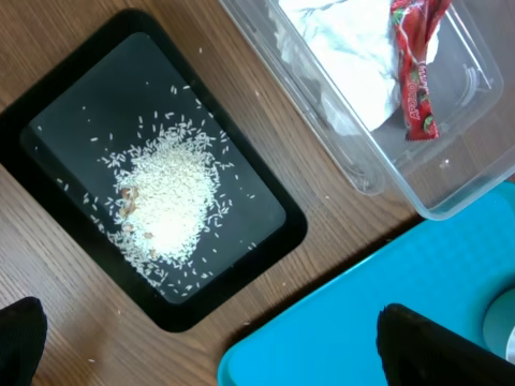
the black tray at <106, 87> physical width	205 mm
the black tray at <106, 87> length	295 mm
